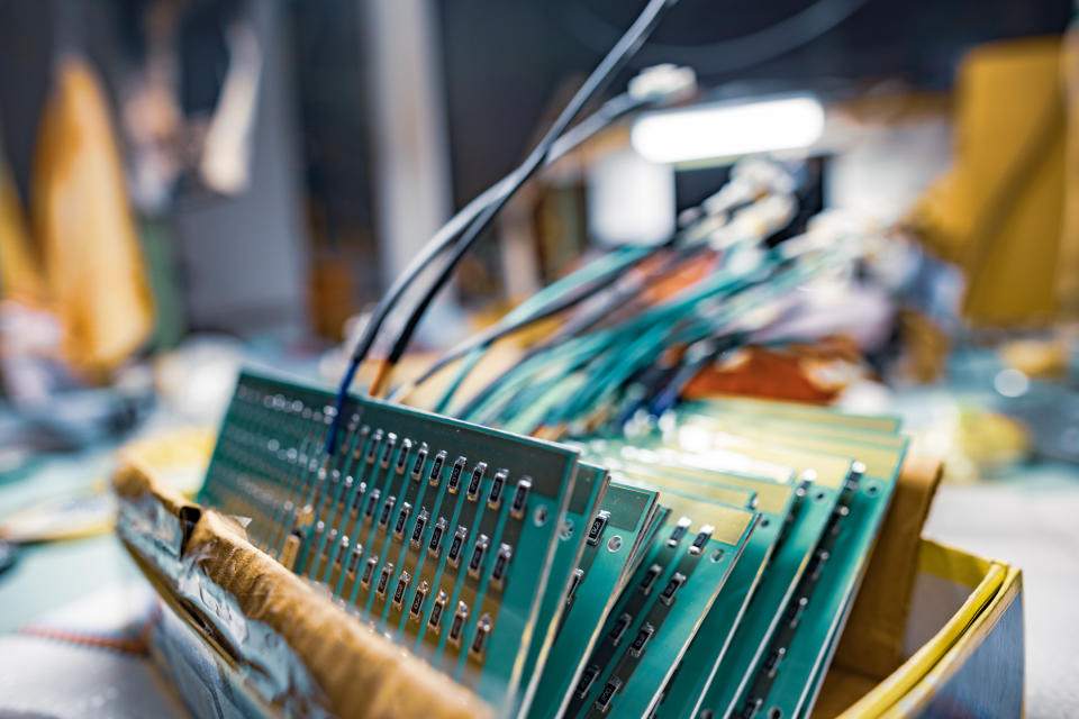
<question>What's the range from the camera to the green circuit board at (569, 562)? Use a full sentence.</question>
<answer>The green circuit board at (569, 562) sits 8.1 inches from the camera.</answer>
